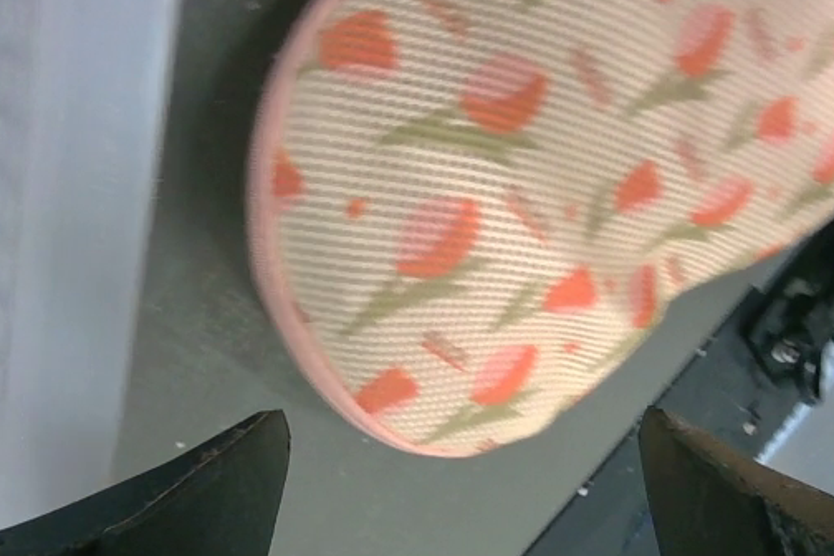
* **TCP approach distance the bag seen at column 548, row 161:** 92 mm.
* **gripper lateral delta to the bag:** Right: 27 mm.
